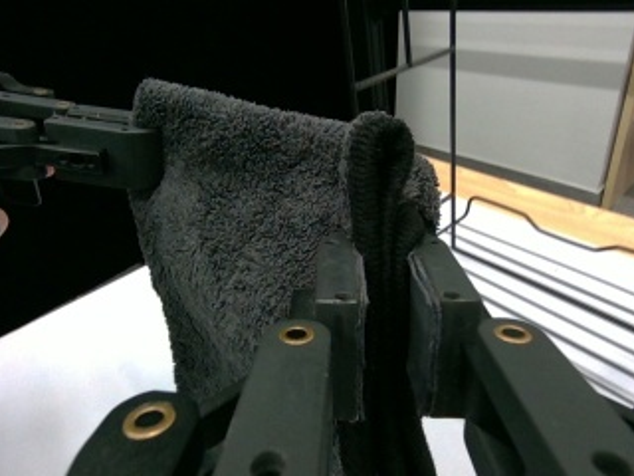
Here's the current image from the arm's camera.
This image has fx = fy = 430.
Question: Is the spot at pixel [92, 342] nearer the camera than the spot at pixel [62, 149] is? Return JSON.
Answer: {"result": false}

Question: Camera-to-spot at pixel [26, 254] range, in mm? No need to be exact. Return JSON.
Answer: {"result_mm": 1291}

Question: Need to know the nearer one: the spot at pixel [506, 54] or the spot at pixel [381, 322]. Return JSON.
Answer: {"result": "spot at pixel [381, 322]"}

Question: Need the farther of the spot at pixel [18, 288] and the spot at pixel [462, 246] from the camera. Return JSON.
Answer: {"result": "spot at pixel [18, 288]"}

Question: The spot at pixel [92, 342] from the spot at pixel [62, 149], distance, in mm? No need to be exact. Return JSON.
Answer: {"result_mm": 297}

